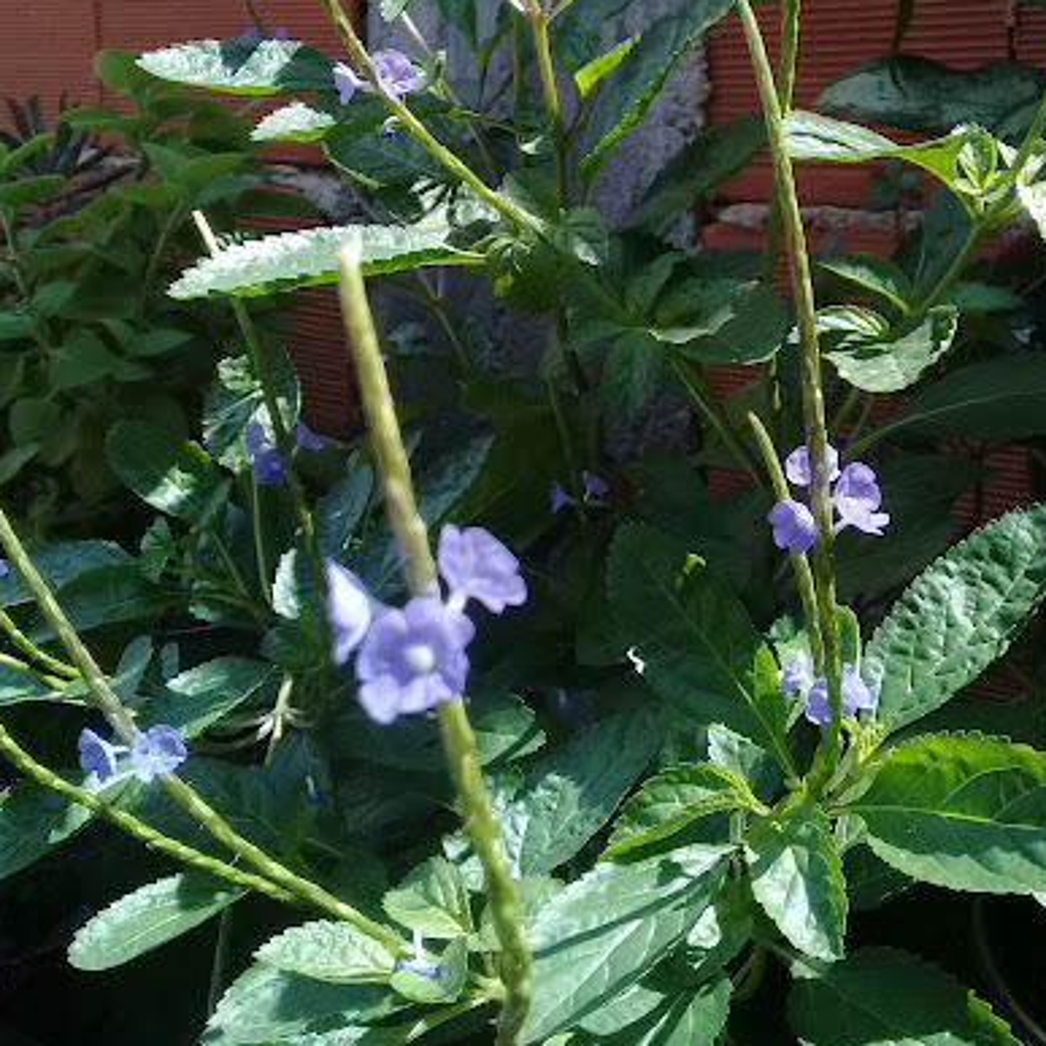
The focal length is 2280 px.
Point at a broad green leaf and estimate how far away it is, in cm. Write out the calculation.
Pixel: (314, 260)
Edge pixels: (174, 282), (477, 255)
Size in the image = sqrt((477 - 174)**2 + (282 - 255)**2) = 304 px
True size ~ 8.5 cm
Depth = focal length * true size / size in the image = 2280 * 8.5 / 304 = 63.8 cm
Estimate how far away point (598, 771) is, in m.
0.666
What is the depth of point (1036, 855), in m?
0.552
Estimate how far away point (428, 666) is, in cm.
40.4
